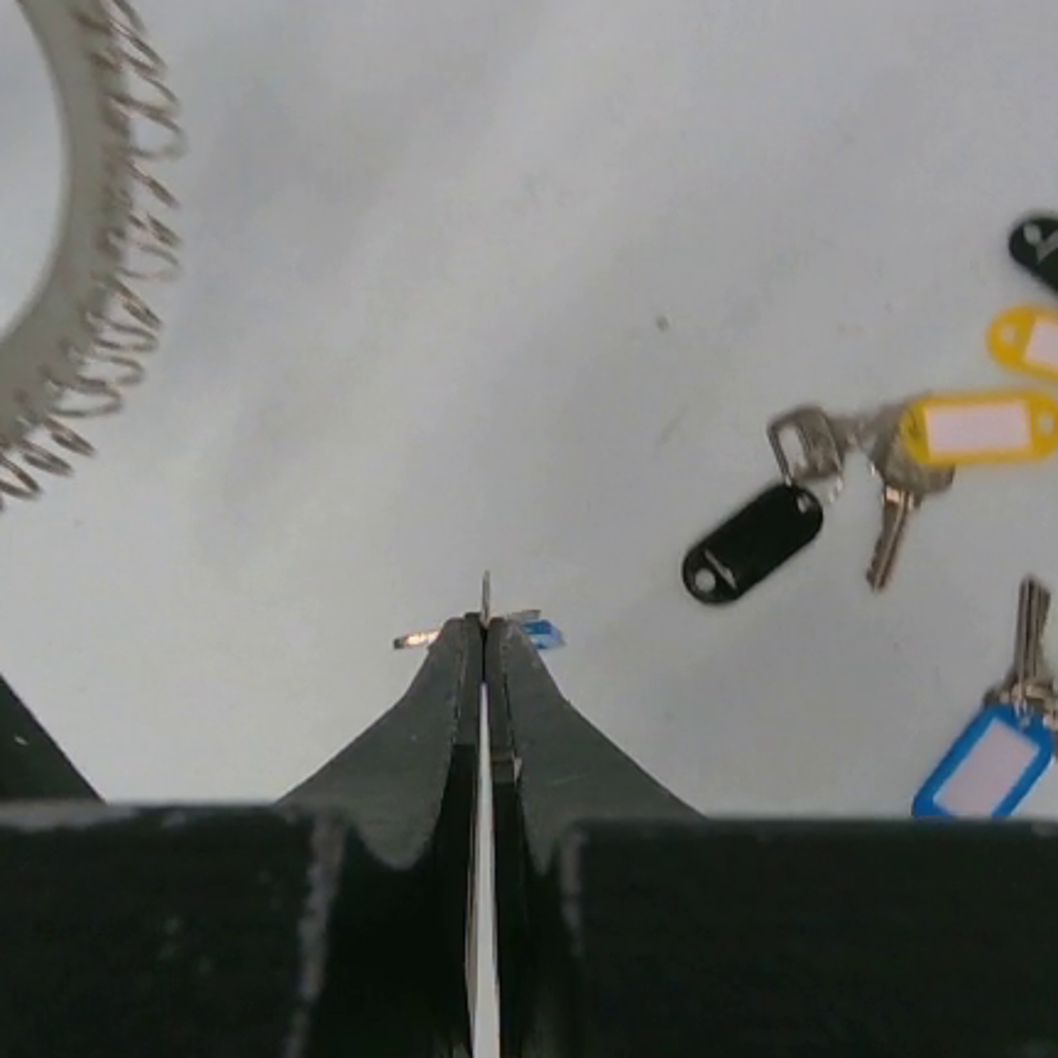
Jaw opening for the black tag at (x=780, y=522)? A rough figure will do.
The black tag at (x=780, y=522) has a width of 2 cm.
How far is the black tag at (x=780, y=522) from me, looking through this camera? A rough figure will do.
The range from the camera to the black tag at (x=780, y=522) is 30 cm.
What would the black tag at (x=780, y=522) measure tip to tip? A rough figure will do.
At its longest, the black tag at (x=780, y=522) measures roughly 5 cm.
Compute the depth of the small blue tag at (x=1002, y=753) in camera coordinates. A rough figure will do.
The small blue tag at (x=1002, y=753) sits 27 cm from the camera.
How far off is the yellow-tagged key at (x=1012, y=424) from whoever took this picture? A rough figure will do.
From where the picture was taken, the yellow-tagged key at (x=1012, y=424) is about 29 cm away.
